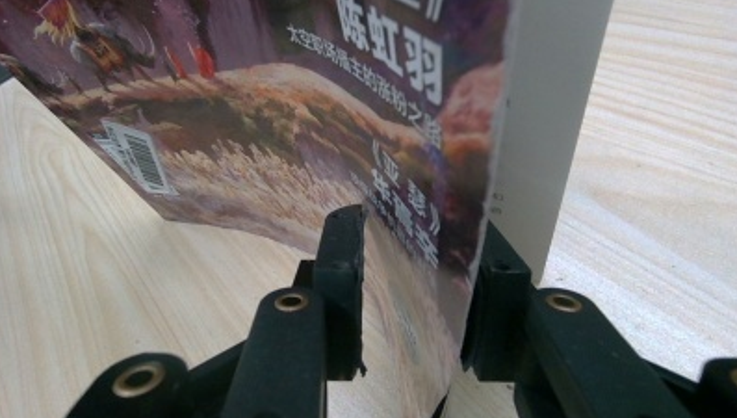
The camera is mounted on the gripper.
Quick one: the surface at column 19, row 147 or the cover near column 299, row 129, which is farther out from the camera?
The surface at column 19, row 147.
As seen in the photo, which lies farther from the camera: the surface at column 240, row 203 or the surface at column 69, row 164?
The surface at column 69, row 164.
How far into the scene is the surface at column 567, row 327, counting from the camera in centimeters?
6.3 cm.
